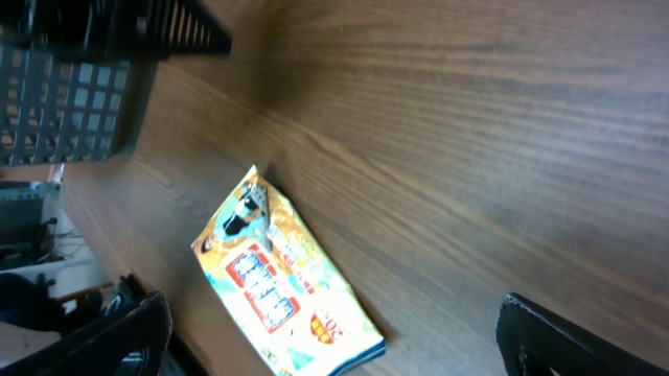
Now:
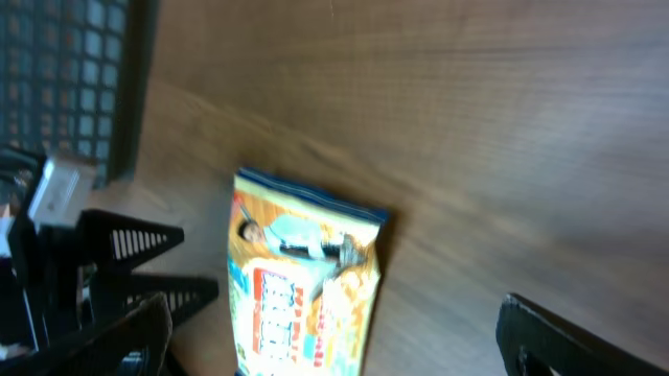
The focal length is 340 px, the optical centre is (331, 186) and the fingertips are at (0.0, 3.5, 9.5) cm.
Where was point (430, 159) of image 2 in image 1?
[417, 157]
